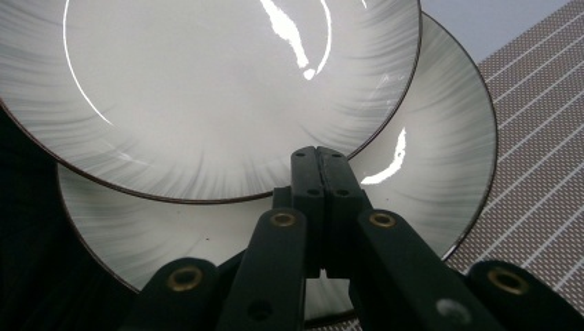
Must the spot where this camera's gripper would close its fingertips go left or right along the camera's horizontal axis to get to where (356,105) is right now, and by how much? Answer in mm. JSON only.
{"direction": "right", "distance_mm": 28}

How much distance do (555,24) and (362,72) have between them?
0.466 feet

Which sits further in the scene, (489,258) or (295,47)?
(295,47)

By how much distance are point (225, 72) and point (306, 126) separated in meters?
0.065

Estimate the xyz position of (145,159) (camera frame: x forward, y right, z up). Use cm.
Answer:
(16.5, -8.1, 0.3)

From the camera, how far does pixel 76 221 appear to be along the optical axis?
135 millimetres

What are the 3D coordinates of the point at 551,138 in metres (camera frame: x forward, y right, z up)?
(0.157, 0.137, 0.014)

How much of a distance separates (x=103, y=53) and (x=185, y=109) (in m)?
0.061

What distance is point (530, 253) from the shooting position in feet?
0.423

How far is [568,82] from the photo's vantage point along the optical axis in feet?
0.573

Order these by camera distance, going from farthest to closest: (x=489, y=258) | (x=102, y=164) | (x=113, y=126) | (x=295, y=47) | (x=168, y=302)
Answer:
(x=295, y=47), (x=113, y=126), (x=102, y=164), (x=489, y=258), (x=168, y=302)

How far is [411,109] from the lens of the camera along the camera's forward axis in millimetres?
166

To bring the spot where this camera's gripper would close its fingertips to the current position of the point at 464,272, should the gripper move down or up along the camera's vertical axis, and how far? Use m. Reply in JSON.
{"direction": "down", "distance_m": 0.033}

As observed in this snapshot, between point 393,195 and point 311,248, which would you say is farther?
point 393,195

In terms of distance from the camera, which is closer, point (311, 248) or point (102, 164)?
point (311, 248)

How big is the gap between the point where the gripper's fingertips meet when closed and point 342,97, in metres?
0.082

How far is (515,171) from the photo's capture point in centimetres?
14.8

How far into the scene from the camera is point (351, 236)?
0.256 feet

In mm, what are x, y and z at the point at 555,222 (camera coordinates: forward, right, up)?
(135, 120, -26)

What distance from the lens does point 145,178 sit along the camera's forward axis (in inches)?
6.03

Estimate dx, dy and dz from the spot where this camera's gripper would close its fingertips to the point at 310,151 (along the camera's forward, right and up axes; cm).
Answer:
(0.6, -0.1, 1.2)

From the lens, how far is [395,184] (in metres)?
0.147

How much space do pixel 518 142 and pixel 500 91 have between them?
0.117 feet

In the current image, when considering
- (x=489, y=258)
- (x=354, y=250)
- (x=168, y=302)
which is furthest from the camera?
(x=489, y=258)

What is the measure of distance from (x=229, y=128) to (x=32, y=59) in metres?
0.112

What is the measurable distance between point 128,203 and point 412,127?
0.155 meters

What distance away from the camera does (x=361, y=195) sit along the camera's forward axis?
0.078m
